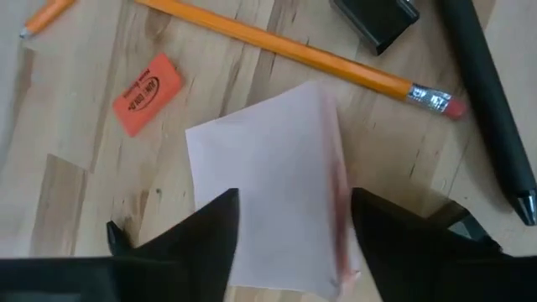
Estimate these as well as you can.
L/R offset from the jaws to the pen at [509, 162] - right 0.07 metres
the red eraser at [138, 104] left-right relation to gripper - left
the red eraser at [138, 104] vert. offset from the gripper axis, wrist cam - up 0.03 metres
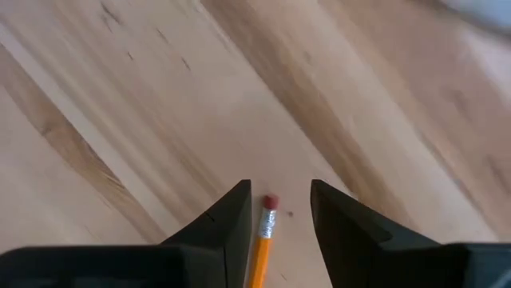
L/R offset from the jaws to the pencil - left 0.01 metres
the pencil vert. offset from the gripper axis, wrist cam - down 0.04 metres
